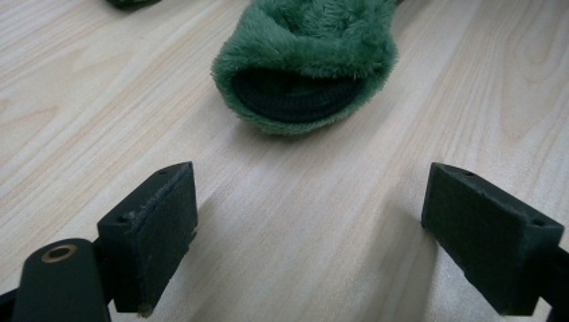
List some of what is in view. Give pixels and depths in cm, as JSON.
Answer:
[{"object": "green fleece garment", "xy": [305, 59], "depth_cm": 9.0}]

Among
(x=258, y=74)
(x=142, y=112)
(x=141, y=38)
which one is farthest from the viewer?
(x=141, y=38)

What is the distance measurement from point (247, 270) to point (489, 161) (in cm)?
10.2

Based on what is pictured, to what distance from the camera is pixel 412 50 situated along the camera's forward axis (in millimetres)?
144

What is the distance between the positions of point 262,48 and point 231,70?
12 millimetres

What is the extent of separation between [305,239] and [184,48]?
10.9 cm

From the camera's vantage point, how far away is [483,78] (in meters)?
0.135

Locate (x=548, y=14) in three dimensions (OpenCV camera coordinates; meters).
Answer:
(0.142, -0.079, 0.157)

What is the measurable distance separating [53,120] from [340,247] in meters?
0.129

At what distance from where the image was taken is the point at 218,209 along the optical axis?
105 millimetres

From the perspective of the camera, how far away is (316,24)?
117mm

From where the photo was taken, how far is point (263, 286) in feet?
0.307

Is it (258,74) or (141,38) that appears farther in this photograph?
(141,38)

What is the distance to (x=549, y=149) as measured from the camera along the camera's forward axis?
0.117 metres

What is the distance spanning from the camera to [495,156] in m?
0.116

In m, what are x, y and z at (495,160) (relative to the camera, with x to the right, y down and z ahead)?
(0.084, 0.000, 0.115)

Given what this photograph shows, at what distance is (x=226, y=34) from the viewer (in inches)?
5.85

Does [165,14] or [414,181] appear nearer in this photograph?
[414,181]
